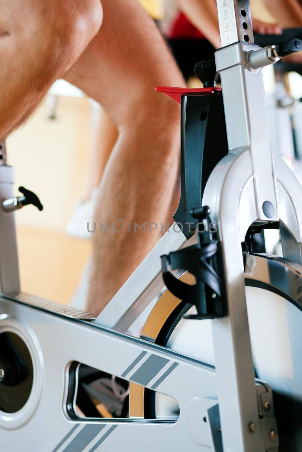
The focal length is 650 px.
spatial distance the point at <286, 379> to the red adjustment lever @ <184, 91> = 17.2 inches
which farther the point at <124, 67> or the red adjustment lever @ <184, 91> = The point at <124, 67>
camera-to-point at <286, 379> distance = 36.3 inches
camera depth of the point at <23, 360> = 41.8 inches
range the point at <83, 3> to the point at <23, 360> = 23.1 inches
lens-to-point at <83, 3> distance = 41.4 inches
